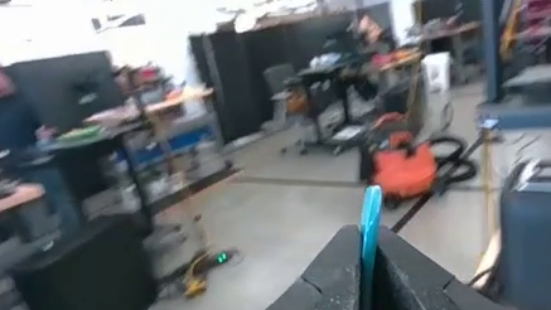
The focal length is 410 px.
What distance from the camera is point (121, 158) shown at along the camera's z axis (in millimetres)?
3242

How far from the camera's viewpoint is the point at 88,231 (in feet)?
7.234

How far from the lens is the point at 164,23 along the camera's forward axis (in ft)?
17.393

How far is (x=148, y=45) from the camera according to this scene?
17.307ft

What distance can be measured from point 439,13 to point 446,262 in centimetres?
400.7

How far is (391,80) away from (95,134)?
324.8 cm

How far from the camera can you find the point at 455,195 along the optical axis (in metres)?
2.714

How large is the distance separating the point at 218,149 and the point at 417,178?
9.156 feet

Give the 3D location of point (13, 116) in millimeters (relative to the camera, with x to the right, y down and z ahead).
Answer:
(-1620, -235, 2769)

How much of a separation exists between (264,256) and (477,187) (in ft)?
5.136

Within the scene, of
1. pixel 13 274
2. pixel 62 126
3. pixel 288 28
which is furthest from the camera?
pixel 288 28

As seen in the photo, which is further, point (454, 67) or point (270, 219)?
point (454, 67)

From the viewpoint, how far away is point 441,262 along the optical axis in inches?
79.24

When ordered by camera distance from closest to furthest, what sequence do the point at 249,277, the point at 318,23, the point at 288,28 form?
the point at 249,277 → the point at 318,23 → the point at 288,28

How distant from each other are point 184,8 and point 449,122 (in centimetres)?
349.3

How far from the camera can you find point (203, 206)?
3931mm

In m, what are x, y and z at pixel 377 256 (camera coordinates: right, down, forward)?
(0.023, 0.022, 0.087)

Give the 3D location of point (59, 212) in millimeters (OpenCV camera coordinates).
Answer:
(-1314, 358, 2675)

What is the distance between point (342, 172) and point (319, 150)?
0.927m

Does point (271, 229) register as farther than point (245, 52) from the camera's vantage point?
No

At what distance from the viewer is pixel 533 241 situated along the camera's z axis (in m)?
0.435

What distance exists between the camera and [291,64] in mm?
5048

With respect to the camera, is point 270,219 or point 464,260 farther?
point 270,219
